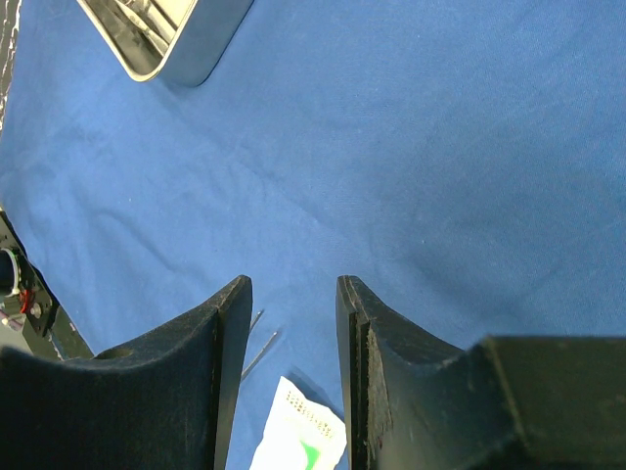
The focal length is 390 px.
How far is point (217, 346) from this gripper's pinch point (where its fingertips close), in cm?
5.7

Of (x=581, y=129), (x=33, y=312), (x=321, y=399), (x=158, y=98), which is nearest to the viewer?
(x=581, y=129)

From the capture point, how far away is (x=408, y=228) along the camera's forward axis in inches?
8.59

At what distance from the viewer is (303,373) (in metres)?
0.26

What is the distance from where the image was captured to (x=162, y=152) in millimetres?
330

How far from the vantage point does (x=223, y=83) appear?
0.950ft

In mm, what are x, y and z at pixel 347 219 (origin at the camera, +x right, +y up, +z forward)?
(21, 12, 239)

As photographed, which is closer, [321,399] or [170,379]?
[170,379]

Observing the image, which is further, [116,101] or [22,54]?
[22,54]

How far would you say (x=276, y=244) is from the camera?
10.59 inches

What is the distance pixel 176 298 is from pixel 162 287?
0.02 metres

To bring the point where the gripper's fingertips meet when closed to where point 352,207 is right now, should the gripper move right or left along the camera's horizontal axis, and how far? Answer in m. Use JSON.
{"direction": "right", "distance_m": 0.032}

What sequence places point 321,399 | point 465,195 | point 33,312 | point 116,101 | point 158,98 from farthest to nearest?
point 33,312
point 116,101
point 158,98
point 321,399
point 465,195

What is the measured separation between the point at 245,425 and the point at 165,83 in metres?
0.29

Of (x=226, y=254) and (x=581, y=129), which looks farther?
(x=226, y=254)

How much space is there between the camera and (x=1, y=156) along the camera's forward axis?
50.5 centimetres

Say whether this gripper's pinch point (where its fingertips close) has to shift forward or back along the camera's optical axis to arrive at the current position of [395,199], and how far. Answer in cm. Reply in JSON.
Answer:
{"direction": "forward", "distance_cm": 7.2}

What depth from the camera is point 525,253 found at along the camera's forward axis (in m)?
0.19

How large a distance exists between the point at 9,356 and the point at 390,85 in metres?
0.22

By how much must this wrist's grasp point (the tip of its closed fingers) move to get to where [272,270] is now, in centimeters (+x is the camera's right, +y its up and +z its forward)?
(-2.1, -0.6, 12.3)

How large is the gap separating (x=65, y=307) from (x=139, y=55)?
0.30 metres

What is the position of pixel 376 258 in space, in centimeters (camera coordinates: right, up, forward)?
(3.7, -1.2, 23.0)

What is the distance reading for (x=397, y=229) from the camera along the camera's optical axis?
221 mm

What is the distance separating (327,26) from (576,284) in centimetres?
20.2

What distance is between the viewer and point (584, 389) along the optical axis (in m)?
0.03

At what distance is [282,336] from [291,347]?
0.01 metres

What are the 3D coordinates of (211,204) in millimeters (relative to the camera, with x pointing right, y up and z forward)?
(-80, 27, 301)
